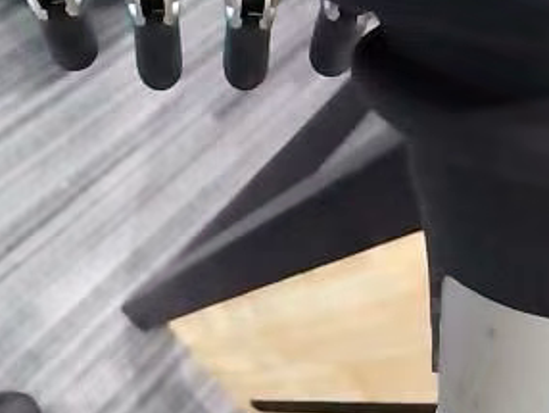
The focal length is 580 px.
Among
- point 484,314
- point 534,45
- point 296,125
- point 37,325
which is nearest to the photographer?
point 534,45

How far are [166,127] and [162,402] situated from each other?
33.1 cm

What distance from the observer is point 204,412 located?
0.630 metres

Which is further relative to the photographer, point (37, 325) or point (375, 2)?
point (37, 325)

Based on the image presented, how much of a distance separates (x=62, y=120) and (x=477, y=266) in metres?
0.656

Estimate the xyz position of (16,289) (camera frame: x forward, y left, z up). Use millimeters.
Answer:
(578, 268, -86)

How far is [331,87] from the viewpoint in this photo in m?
0.886

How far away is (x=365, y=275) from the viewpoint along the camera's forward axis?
0.290 meters

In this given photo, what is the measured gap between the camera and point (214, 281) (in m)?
0.412

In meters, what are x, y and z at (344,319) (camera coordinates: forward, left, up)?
(0.333, -0.039, -0.065)

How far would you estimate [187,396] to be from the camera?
626 millimetres

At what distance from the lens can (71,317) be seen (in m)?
0.594

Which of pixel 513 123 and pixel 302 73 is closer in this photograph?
pixel 513 123

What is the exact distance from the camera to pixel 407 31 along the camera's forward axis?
6.3 centimetres

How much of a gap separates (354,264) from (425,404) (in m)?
0.113

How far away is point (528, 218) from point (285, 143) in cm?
74.7

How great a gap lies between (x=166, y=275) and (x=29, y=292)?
19.4 cm

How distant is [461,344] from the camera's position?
0.086 m

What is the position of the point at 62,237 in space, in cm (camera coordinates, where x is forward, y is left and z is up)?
(61.7, 23.3, -3.4)

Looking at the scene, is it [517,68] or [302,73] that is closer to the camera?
[517,68]

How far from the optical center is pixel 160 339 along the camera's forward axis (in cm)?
63.0

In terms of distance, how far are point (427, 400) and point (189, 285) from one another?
195mm

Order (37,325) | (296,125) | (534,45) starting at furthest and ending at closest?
(296,125) → (37,325) → (534,45)
